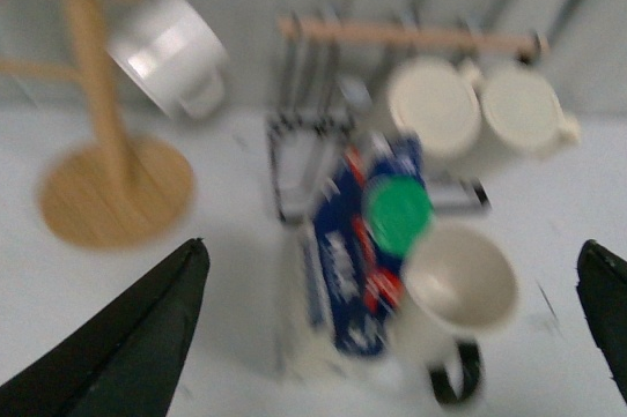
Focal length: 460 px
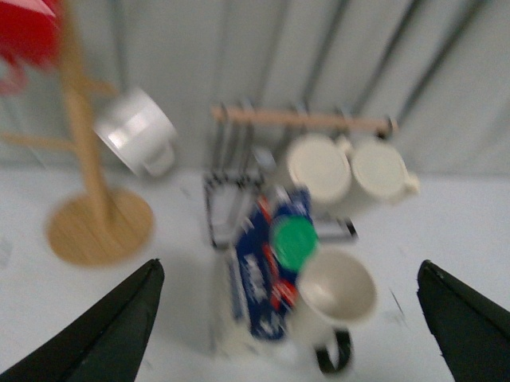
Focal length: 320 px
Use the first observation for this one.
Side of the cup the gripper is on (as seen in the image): right
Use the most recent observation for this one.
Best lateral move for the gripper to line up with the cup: left.
